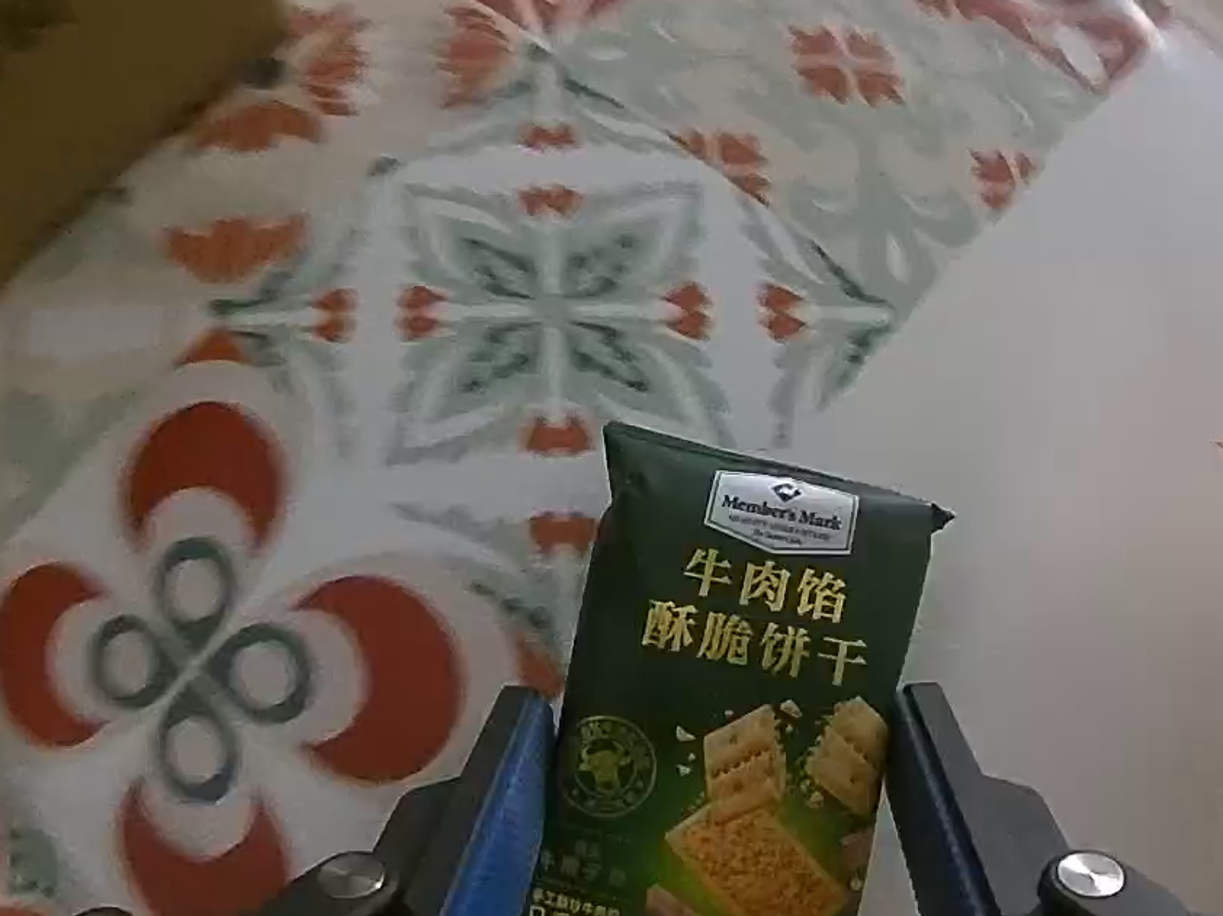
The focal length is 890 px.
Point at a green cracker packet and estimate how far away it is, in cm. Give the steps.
Position in the image: (756, 594)
Edges: (562, 717), (881, 776)
Apparent size = √((881 - 562)² + (776 - 717)²) = 324 px
Actual size ≈ 4.3 cm
Depth = focal length × actual size / apparent size = 890 × 4.3 / 324 = 11.8 cm
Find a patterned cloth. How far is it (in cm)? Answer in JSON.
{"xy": [651, 82], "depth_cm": 17.9}
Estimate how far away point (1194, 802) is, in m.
0.14
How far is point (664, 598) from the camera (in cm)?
12.0
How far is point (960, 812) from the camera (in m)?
0.09
